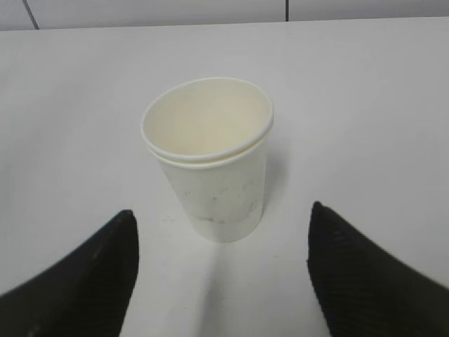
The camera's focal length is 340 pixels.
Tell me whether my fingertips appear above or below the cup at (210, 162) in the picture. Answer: below
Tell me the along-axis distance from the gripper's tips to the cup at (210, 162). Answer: approximately 4.8 cm
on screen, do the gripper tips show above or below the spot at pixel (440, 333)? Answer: above
